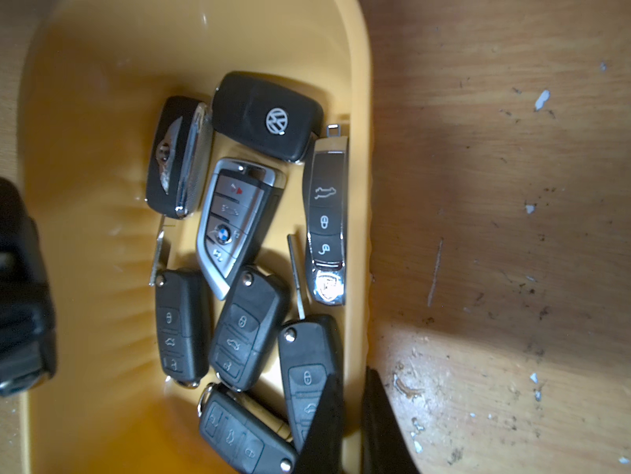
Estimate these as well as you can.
Based on this photo, what's the distance between the point at (605, 348) and the point at (263, 338), in cm? Reply in plain English.
Answer:
That's roughly 15.6 cm.
From where this photo was taken, how far away is the point at (605, 348), in cm? Reply in plain English.
Answer:
It's 10.1 cm away.
distance from camera to the point at (337, 294), in cm? Reply in plain English.
Answer:
Estimated at 12.2 cm.
Estimate depth: the point at (140, 90). Answer in cm. Reply in plain English.
Answer:
Maybe 15.7 cm.
